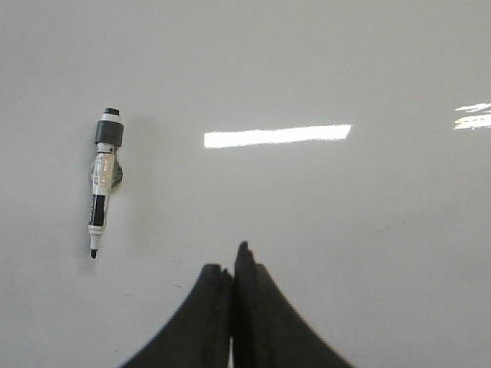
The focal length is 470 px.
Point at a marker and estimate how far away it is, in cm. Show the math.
Pixel: (109, 133)
Edges: (93, 258), (112, 109)
Apparent size = √((112 − 93)² + (258 − 109)²) = 150 px
True size ≈ 13.8 cm
Depth = focal length × true size / apparent size = 470 × 13.8 / 150 = 43.2 cm
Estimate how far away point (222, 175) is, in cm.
47.0
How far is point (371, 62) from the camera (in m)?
0.48
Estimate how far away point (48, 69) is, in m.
0.45
